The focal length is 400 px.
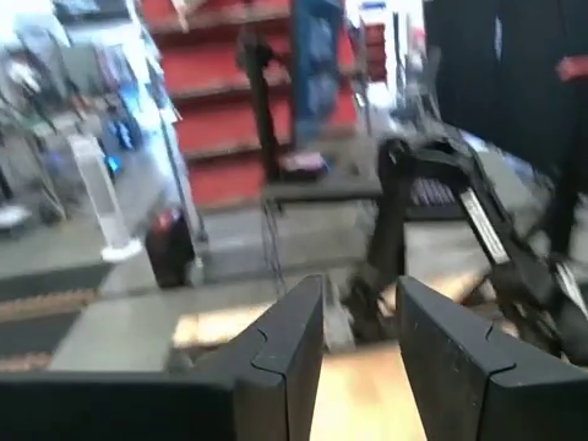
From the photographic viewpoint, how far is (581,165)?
602mm

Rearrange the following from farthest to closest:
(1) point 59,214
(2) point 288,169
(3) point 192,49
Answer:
(1) point 59,214, (3) point 192,49, (2) point 288,169

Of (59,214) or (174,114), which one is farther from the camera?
(59,214)

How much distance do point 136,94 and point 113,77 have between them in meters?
0.28

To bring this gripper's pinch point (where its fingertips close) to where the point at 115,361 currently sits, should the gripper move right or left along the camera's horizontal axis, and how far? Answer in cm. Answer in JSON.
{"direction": "left", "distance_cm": 89.7}

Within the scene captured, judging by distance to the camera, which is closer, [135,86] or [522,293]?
[522,293]

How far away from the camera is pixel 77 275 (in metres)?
2.92

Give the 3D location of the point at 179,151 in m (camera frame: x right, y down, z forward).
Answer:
(-0.661, -0.403, 2.388)

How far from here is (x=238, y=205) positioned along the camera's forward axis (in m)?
2.52

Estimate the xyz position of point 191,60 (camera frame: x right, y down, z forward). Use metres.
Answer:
(-0.546, -0.863, 2.202)

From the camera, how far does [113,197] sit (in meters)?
3.03

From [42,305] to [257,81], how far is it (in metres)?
2.29

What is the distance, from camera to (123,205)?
3.93 m

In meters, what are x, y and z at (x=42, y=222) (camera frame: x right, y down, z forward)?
(-2.339, 0.019, 3.906)

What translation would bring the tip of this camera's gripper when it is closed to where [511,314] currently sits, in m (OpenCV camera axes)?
(0.258, 0.100, 0.373)

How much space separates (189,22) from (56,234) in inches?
96.60

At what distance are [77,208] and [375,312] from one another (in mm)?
4148

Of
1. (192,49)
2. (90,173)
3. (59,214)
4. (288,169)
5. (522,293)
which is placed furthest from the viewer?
(59,214)

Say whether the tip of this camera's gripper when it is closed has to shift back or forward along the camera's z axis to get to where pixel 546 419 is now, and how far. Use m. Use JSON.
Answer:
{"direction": "back", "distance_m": 0.062}

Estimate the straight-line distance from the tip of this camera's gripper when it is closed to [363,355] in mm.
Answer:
651

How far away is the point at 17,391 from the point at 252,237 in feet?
9.45

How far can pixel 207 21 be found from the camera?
6.789 feet

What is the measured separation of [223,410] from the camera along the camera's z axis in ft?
0.12

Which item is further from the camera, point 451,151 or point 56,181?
point 56,181

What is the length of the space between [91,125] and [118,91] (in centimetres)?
49.2

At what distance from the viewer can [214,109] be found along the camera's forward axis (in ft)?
7.58

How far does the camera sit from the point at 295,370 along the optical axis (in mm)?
63
